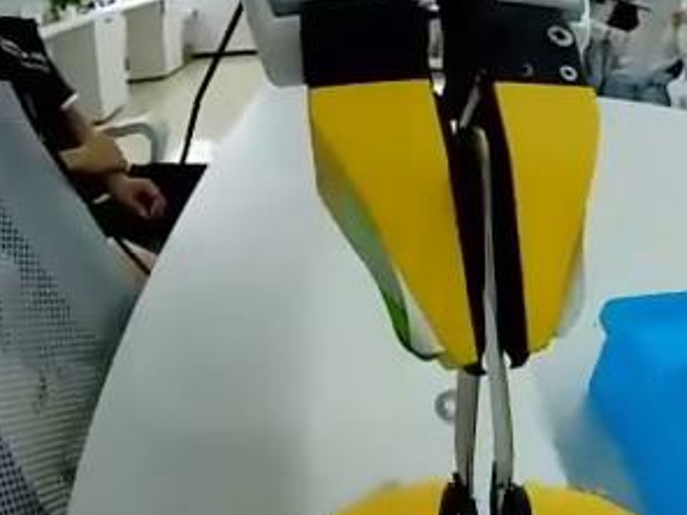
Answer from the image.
Does the surface at x=105, y=154 fall at a range of less than 15 in from the camera?
=> No
nearer the camera? the surface at x=279, y=321 or the surface at x=314, y=395
Answer in a sentence.
=> That would be the surface at x=314, y=395.
How far off is the surface at x=321, y=492 from whoever took this picture? Roughly is fine. Answer in a sentence.
=> The camera is 7 in from the surface at x=321, y=492.
delta depth the surface at x=272, y=216 vs the surface at x=597, y=332? Roughly is fine. Answer in a sentence.
=> Depth difference is 5 in.
depth from camera for the surface at x=312, y=172
Roughly is fine. Answer in a sentence.
=> I'd say 17 in.
Calculate the distance from the surface at x=312, y=172 to the surface at x=272, y=216. Roughly is fine. Tell me briefly.
=> Just about 3 in.
If you measured straight from the surface at x=314, y=395 to the surface at x=279, y=321 with a ruler, what would you get? Roughly is fine. Tell me briefly.
=> Close to 2 in.
